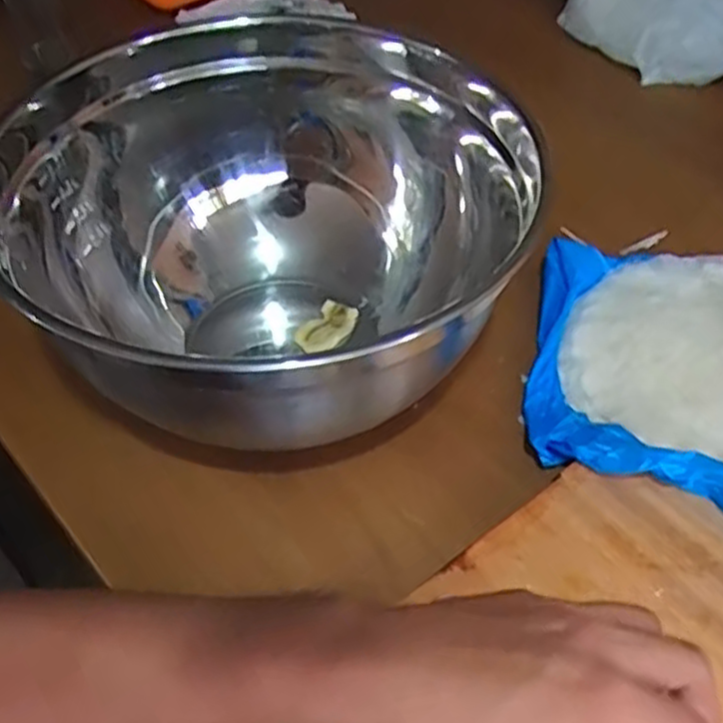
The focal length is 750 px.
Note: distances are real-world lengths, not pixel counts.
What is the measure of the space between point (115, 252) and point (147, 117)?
0.094 meters

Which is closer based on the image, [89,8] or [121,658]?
[121,658]

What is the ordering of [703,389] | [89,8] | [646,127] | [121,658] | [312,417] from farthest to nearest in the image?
[89,8], [646,127], [703,389], [312,417], [121,658]

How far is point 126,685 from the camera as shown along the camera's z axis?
29.8 centimetres

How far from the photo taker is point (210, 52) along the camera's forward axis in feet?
1.735

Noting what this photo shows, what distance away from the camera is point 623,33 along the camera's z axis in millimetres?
793

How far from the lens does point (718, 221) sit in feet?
2.090

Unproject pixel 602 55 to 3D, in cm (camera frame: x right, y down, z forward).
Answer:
(25.1, -31.8, 81.1)

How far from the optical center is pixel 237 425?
15.15 inches

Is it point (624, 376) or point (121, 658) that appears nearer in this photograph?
point (121, 658)

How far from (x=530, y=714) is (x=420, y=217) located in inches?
11.33

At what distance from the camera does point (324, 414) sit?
0.389 meters

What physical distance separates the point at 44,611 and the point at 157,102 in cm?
35.1

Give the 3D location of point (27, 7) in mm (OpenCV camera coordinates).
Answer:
(-338, -357, 769)

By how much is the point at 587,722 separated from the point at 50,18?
0.840 meters

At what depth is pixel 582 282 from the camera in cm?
56.7

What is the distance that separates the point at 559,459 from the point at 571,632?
17.9 centimetres

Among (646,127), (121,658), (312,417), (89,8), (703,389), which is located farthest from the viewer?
(89,8)

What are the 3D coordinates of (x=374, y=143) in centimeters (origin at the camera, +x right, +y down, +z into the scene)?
(0.7, -12.5, 43.8)

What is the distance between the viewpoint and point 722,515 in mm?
427

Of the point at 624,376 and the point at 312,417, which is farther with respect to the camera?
the point at 624,376

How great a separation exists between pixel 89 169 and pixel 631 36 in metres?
0.568

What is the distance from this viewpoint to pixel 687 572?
405mm
